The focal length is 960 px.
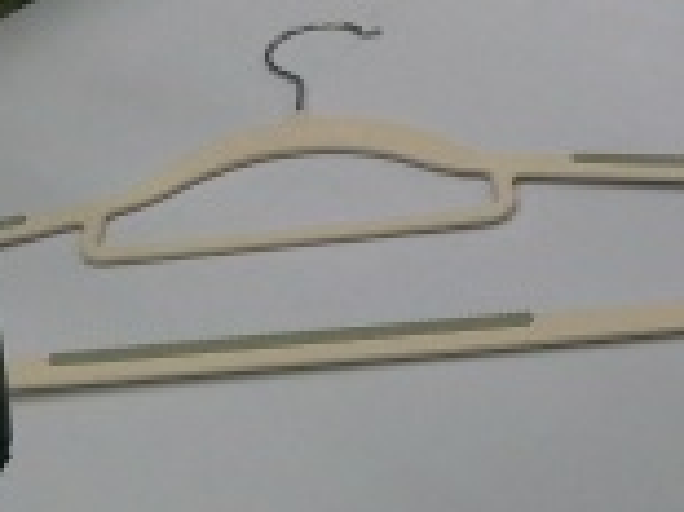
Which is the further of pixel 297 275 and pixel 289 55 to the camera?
pixel 289 55

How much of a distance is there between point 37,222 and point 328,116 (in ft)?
0.389

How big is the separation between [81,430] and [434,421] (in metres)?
0.102

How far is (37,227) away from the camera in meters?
0.354

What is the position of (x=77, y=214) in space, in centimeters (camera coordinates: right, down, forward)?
(-9.8, -1.6, 35.5)

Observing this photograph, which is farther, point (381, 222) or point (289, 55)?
point (289, 55)

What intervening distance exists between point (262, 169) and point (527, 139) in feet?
0.330

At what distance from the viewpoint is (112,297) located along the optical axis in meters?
0.322

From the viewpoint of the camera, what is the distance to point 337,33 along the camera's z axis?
43.5 centimetres

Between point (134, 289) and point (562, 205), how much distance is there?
0.148 m

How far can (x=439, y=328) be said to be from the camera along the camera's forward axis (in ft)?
0.948

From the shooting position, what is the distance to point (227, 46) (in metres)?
0.439

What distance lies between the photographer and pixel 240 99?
1.330 ft

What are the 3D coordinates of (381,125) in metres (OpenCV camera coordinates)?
(0.016, -0.051, 0.374)

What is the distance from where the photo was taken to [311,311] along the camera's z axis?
12.02 inches

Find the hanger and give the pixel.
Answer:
[311, 355]

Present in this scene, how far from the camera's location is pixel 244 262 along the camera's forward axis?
1.071 feet

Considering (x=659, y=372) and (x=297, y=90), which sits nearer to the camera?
(x=659, y=372)
